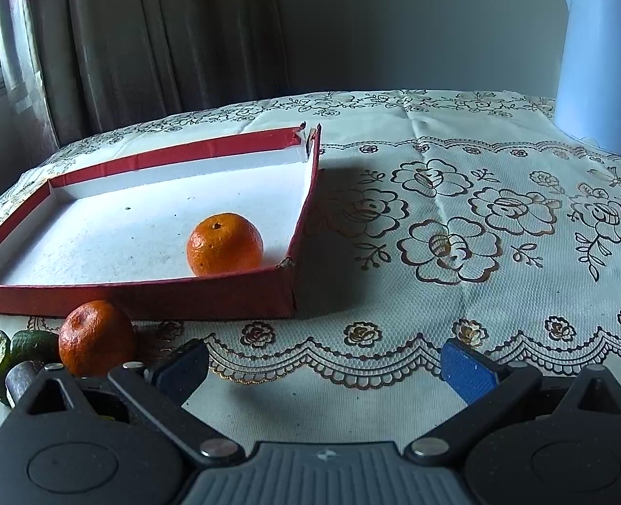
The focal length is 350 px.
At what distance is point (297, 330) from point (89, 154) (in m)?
0.525

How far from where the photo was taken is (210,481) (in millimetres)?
47

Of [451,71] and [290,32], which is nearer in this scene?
[451,71]

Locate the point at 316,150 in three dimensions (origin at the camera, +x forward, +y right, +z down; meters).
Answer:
(0.266, 0.004, -0.077)

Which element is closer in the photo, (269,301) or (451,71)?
(269,301)

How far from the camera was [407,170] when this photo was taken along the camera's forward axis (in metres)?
0.298

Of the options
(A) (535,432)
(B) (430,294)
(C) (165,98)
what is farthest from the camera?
(C) (165,98)

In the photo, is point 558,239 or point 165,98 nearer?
point 558,239

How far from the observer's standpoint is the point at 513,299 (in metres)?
0.169

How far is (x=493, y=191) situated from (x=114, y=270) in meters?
0.295

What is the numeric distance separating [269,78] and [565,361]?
1280 millimetres

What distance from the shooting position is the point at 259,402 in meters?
0.147

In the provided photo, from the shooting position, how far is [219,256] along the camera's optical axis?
185mm

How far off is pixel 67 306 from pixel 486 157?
36.5cm

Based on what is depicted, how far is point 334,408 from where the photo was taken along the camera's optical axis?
14.0cm

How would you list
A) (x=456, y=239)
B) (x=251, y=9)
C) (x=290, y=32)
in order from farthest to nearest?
(x=290, y=32), (x=251, y=9), (x=456, y=239)

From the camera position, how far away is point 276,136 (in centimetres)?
31.4

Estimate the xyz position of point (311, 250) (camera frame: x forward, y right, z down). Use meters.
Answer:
(0.226, 0.001, -0.002)

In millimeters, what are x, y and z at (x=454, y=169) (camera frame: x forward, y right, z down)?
(291, 125, -73)

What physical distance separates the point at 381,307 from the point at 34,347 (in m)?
0.193

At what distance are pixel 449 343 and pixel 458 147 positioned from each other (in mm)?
273

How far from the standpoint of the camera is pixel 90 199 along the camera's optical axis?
34.1cm

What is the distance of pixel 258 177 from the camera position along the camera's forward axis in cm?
31.2
